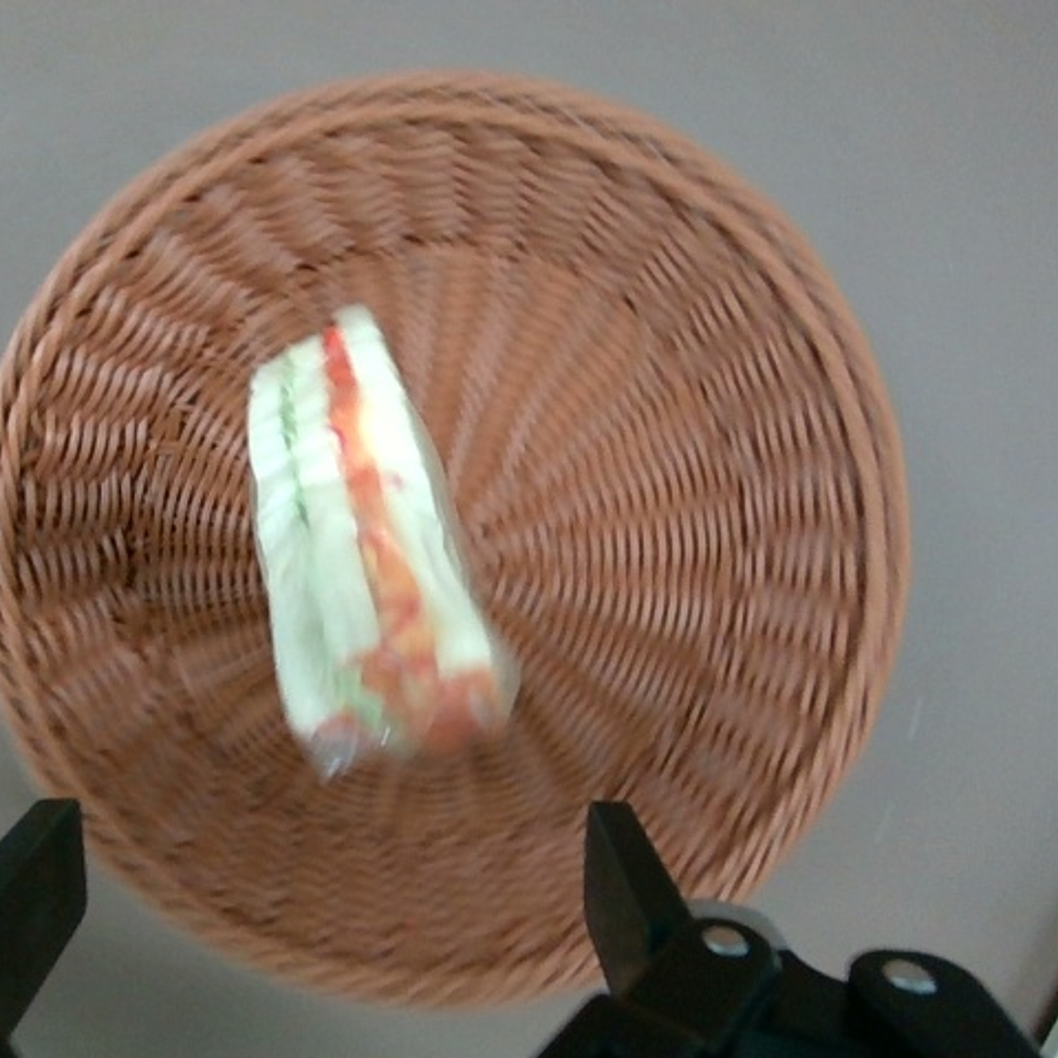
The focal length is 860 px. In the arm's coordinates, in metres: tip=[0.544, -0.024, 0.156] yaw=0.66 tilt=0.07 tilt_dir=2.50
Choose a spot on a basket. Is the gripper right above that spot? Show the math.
Basket: pixel (686, 441)
Where the gripper would land: (351, 767)
Gap right in the picture ≈ 0.109 m
Gap up in the picture ≈ 0.071 m
Picture right, in the arm's axes = (cos(yaw), sin(yaw)) = (cos(0.66), sin(0.66)) = (0.790, 0.613)
Picture up, in the arm's axes = (-sin(yaw), cos(yaw)) = (-0.613, 0.790)
Move = gap right × picture right + gap up × picture up = 0.109 × (0.790, 0.613) + 0.071 × (-0.613, 0.790) = (0.043, 0.123) m
New position = tip + move = (0.544, -0.024) + (0.043, 0.123) = (0.587, 0.099) m
Length of the move = √(0.043² + 0.123²) = 0.130 m
Lined up (within 0.02 m)? 0.130 ≥ 0.02, so no
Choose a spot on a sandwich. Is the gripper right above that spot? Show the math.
Sandwich: pixel (366, 552)
Where the gripper would land: (351, 767)
Gap right in the picture ≈ 0.003 m
Gap up in the picture ≈ 0.045 m
Picture right, in the arm's axes = (cos(yaw), sin(yaw)) = (cos(0.66), sin(0.66)) = (0.790, 0.613)
Picture up, in the arm's axes = (-sin(yaw), cos(yaw)) = (-0.613, 0.790)
Move = gap right × picture right + gap up × picture up = 0.003 × (0.790, 0.613) + 0.045 × (-0.613, 0.790) = (-0.025, 0.037) m
New position = tip + move = (0.544, -0.024) + (-0.025, 0.037) = (0.519, 0.013) m
Length of the move = √((-0.025)² + 0.037²) = 0.045 m
Lined up (within 0.02 m)? 0.045 ≥ 0.02, so no
